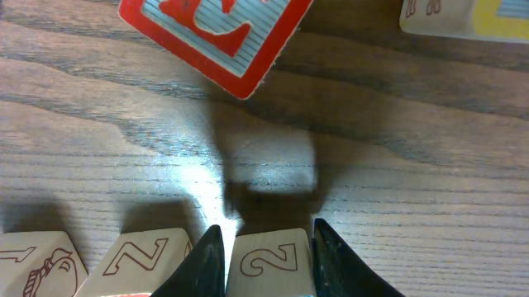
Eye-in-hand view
Expressed in the hand's own frame, the displacement to the red block at [216, 30] is 1 cm to the left, 7 cm up and 2 cm back.
